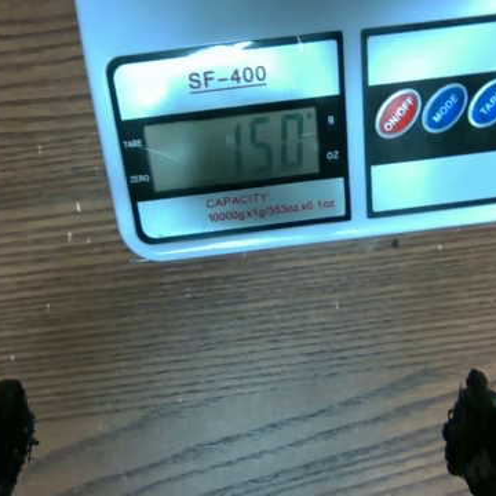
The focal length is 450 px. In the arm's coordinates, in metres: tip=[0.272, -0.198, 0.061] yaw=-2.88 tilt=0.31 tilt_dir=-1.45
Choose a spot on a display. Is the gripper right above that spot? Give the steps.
Display: at (252, 146)
Where the gripper would land: (239, 312)
Gap right in the picture ≈ 0.003 m
Gap up in the picture ≈ 0.058 m
Picture right, in the arm's axes = (cos(yaw), sin(yaw)) = (cos(-2.88), sin(-2.88)) = (-0.966, -0.259)
Picture up, in the arm's axes = (-sin(yaw), cos(yaw)) = (0.259, -0.966)
Move = gap right × picture right + gap up × picture up = 0.003 × (-0.966, -0.259) + 0.058 × (0.259, -0.966) = (0.012, -0.057) m
Target = tip + move = (0.272, -0.198) + (0.012, -0.057) = (0.284, -0.255) m
Length of the move = √(0.012² + (-0.057)²) = 0.058 m
Lined up (within 0.02 m)? 0.058 ≥ 0.02, so no
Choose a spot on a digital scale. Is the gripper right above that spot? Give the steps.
Digital scale: at (313, 121)
Where the gripper would land: (239, 312)
Gap right in the picture ≈ 0.022 m
Gap up in the picture ≈ 0.066 m
Picture right, in the arm's axes = (cos(yaw), sin(yaw)) = (cos(-2.88), sin(-2.88)) = (-0.966, -0.259)
Picture up, in the arm's axes = (-sin(yaw), cos(yaw)) = (0.259, -0.966)
Move = gap right × picture right + gap up × picture up = 0.022 × (-0.966, -0.259) + 0.066 × (0.259, -0.966) = (-0.004, -0.069) m
Target = tip + move = (0.272, -0.198) + (-0.004, -0.069) = (0.268, -0.267) m
Length of the move = √((-0.004)² + (-0.069)²) = 0.069 m
Lined up (within 0.02 m)? 0.069 ≥ 0.02, so no
